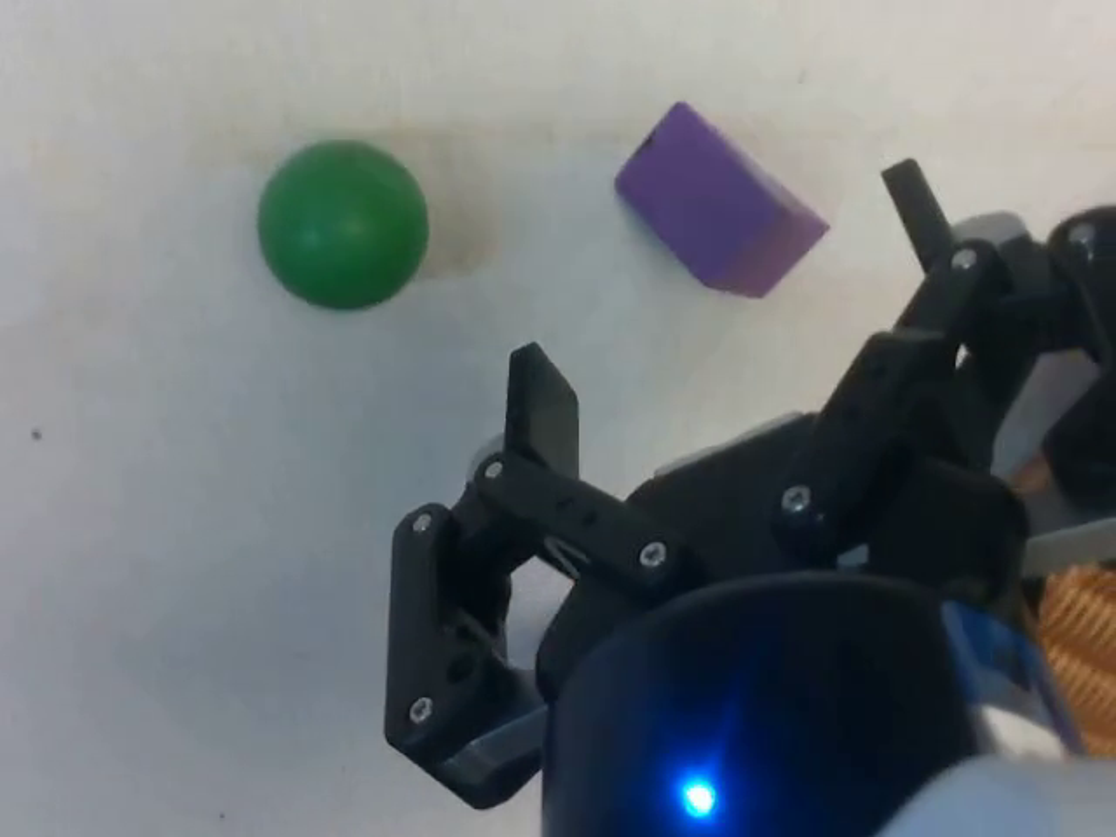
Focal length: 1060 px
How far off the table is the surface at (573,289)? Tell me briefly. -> It's 0 millimetres up.
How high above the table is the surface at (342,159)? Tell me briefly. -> Its height is 24 millimetres.
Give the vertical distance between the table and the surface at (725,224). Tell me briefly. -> It's 27 millimetres up.
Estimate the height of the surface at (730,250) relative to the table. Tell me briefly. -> It's 31 millimetres up.
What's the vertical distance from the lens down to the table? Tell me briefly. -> It's 288 millimetres up.
